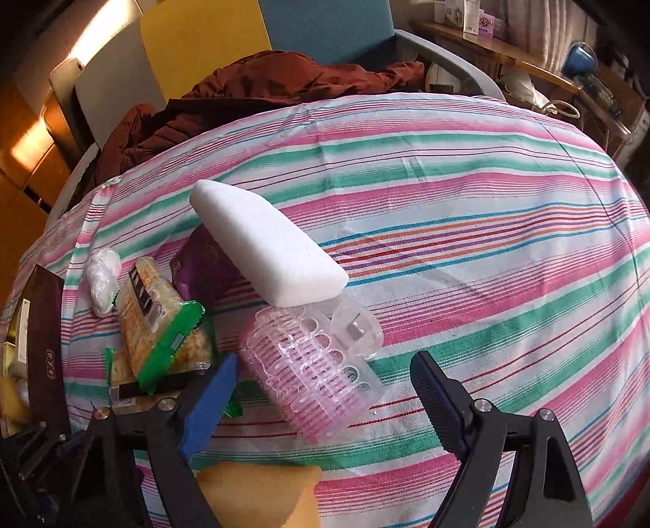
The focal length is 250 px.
Am I right that the spot at (x=247, y=381) is closer to the camera than the spot at (x=441, y=409), or not? Answer: Nope.
Am I right that the spot at (x=280, y=227) is closer to the camera than the spot at (x=431, y=120), or not? Answer: Yep.
Am I right that the spot at (x=211, y=302) is closer to the camera than the spot at (x=330, y=397), or not? Answer: Nope.
the depth at the spot at (x=418, y=437)? Give it in cm. Roughly is fine. Spell it out. Answer: Eleven centimetres.
Can you estimate how far the spot at (x=280, y=227) is from the spot at (x=211, y=302)? Give it in cm. Roughly is fine. Spell it out. Answer: Seven centimetres.
For the log: distance between the spot at (x=330, y=397) and the spot at (x=418, y=437)? Give it in cm. Roughly is fine. Spell it out. Answer: Six centimetres.
Find the distance between the spot at (x=431, y=120) and the spot at (x=441, y=409). Give it in cm. Roughly is fine. Spell it out. Answer: Twenty-six centimetres.
